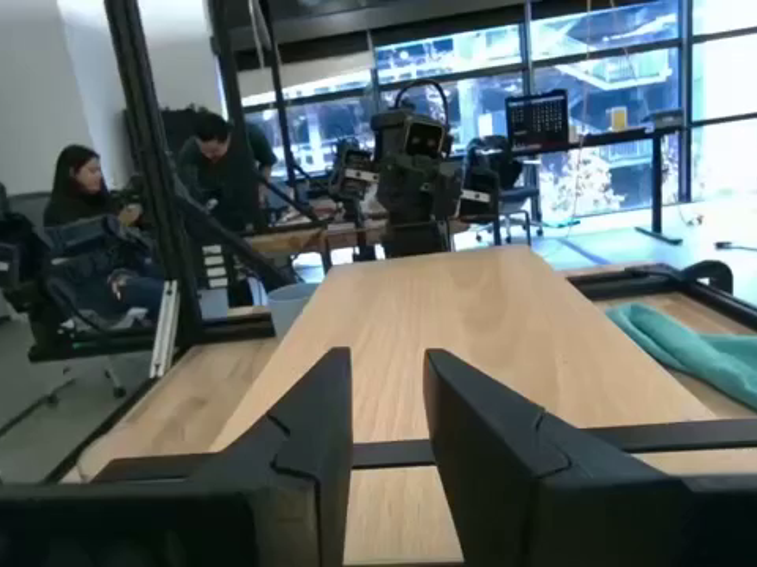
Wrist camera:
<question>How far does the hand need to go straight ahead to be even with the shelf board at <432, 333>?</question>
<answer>19 centimetres more.</answer>
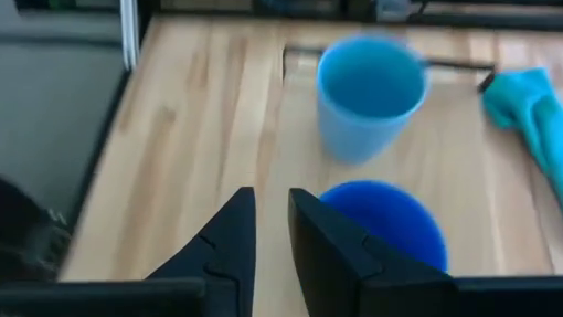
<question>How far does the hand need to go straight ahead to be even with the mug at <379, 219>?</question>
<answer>12 centimetres more.</answer>
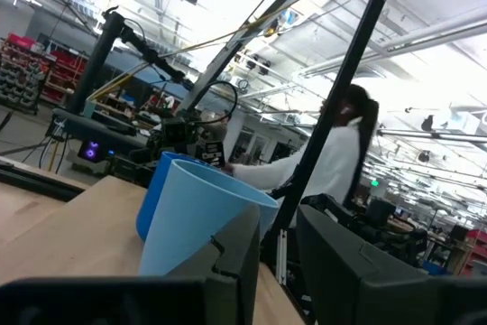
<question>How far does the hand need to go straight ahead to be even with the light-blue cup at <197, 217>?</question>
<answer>4 centimetres more.</answer>
